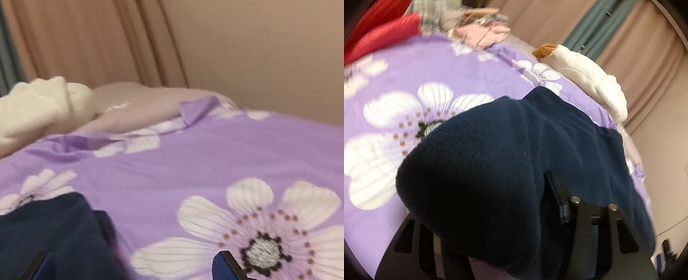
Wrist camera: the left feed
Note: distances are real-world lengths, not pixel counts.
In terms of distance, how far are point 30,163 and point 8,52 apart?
0.960 metres

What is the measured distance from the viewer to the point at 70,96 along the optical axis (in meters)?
0.682

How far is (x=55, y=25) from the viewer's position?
4.051ft

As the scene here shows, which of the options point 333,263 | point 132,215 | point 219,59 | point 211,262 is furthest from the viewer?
point 219,59

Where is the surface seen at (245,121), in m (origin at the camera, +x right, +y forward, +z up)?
(0.165, 0.551, 0.045)

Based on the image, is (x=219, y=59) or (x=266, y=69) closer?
(x=266, y=69)

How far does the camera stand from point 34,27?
3.873 feet

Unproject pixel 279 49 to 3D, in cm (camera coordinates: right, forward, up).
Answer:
(43.9, 90.5, 37.7)

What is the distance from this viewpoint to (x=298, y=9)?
0.722 meters

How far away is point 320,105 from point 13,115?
1031 mm

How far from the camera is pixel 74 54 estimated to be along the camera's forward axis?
1321 millimetres

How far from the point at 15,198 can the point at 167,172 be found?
0.362 meters

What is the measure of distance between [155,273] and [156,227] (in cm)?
7.1

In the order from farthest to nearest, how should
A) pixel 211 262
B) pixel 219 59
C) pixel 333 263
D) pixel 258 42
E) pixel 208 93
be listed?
pixel 219 59 > pixel 258 42 > pixel 208 93 > pixel 211 262 > pixel 333 263

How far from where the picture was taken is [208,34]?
1.276m

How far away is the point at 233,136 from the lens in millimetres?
495

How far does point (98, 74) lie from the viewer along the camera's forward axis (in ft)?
4.626

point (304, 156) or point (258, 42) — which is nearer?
point (304, 156)

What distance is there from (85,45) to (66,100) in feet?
2.733

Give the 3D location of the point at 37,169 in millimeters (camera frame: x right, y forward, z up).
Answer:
(-340, 565, -66)

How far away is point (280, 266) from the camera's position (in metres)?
0.182

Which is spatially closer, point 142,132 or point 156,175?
point 156,175

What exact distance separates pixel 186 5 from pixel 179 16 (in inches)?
4.90
